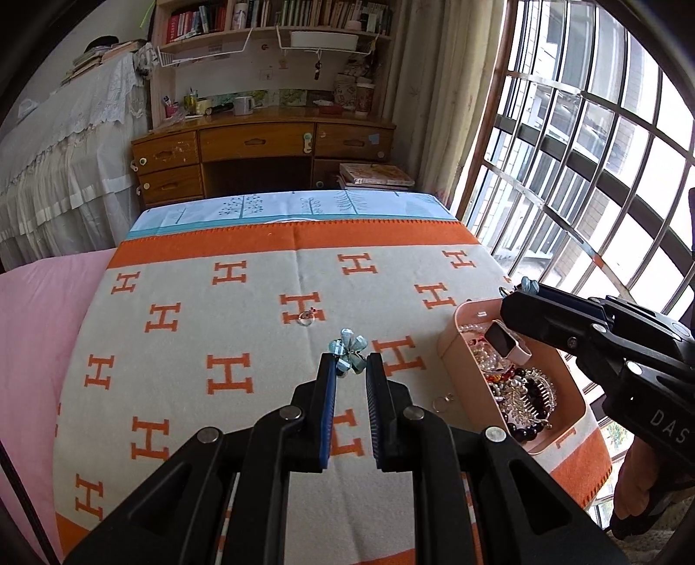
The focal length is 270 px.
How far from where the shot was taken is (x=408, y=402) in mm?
86

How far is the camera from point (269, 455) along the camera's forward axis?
6.0cm

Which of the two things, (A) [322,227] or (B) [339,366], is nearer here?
(B) [339,366]

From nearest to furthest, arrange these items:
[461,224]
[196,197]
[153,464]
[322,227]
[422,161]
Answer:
[153,464] < [322,227] < [461,224] < [422,161] < [196,197]

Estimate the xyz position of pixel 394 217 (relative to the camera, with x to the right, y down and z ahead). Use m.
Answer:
(0.089, -0.143, 0.477)

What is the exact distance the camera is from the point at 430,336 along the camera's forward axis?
29.3cm

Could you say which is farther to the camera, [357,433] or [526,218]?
[526,218]

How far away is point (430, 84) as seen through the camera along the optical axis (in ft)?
2.358

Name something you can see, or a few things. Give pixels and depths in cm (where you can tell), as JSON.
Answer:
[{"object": "blanket", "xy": [243, 313], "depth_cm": 28.6}, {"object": "blue flower earring", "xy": [348, 348]}]

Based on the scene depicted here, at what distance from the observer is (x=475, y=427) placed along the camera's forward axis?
0.213 metres

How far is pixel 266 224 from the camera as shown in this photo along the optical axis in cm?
41.4

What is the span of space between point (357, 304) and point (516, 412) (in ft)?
0.718

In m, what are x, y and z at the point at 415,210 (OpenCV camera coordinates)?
(0.141, -0.171, 0.511)

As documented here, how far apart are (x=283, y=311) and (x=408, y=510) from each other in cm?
24.0

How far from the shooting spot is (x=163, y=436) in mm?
175

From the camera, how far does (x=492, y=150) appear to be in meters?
0.787

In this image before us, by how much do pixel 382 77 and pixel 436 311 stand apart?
4.371 feet

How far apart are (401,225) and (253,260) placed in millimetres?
260
